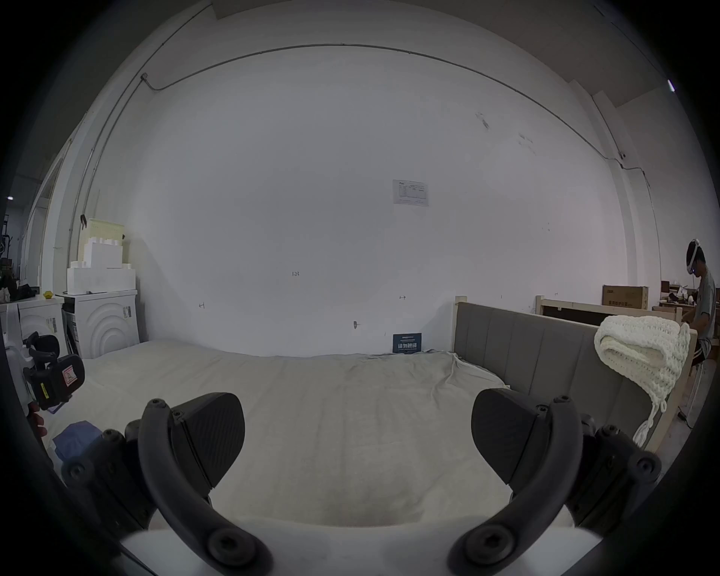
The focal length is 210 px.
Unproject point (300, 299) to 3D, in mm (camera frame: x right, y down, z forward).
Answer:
(-339, 60, 1165)

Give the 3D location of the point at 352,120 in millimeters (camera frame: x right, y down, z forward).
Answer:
(-53, -1139, 1150)

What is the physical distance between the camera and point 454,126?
120.7cm

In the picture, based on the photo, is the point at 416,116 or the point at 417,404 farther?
the point at 416,116

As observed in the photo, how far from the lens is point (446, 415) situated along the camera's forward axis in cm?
55.5

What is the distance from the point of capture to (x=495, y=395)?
0.233ft

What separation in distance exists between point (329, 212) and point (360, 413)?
1017 millimetres

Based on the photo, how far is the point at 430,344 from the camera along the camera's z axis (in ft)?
4.067

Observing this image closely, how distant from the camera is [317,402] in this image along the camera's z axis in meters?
0.655

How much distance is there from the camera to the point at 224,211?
1.103 meters

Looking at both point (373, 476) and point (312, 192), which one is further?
point (312, 192)

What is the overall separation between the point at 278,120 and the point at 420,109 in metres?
1.038

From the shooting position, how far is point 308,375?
873mm

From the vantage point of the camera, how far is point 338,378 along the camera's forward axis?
0.856 meters

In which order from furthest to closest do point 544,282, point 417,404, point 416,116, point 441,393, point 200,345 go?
point 544,282 > point 416,116 > point 200,345 > point 441,393 > point 417,404

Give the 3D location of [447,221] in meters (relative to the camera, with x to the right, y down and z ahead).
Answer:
(0.544, -0.423, 1.227)

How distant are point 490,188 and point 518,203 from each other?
0.945ft

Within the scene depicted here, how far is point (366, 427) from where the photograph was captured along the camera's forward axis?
528 mm

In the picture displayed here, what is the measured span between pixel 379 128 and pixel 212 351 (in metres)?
1.765

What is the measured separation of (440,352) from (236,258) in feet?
4.282

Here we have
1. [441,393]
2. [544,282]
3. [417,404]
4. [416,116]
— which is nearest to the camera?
[417,404]

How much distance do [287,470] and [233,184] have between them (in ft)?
4.793

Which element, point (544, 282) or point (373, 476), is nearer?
point (373, 476)
